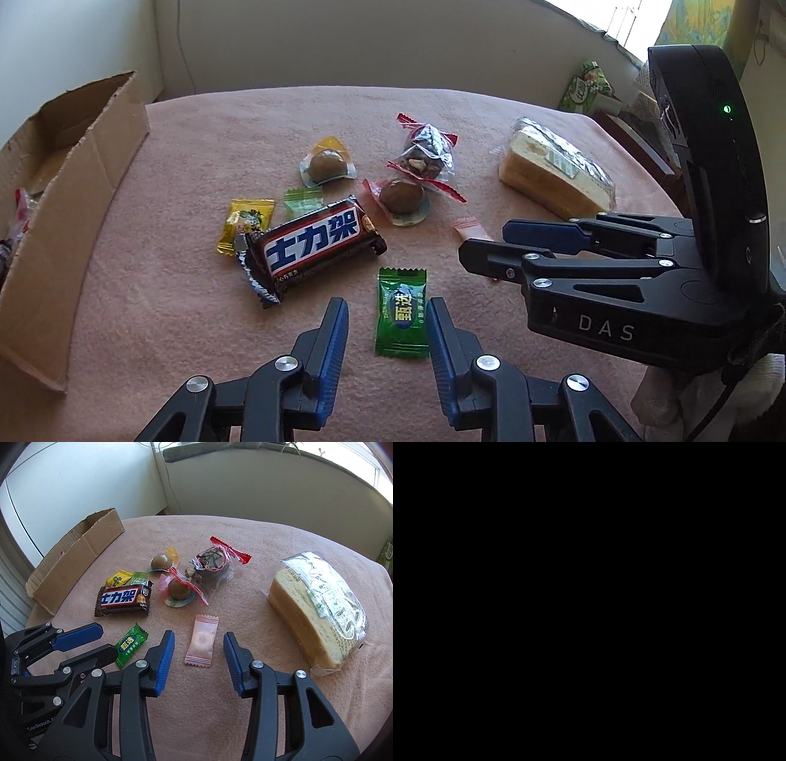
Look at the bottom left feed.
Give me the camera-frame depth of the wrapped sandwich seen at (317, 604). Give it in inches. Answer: Roughly 3.7 inches from the viewpoint.
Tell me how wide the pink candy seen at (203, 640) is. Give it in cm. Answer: Maybe 2.0 centimetres.
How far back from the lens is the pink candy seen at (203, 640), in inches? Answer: Approximately 5.1 inches.
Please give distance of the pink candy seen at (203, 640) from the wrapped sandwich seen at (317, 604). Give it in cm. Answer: approx 10.4 centimetres
